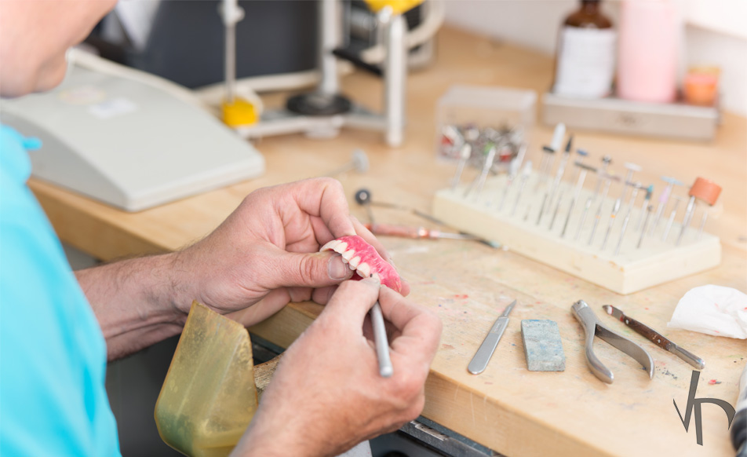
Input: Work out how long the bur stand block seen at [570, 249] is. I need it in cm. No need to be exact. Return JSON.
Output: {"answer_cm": 18}
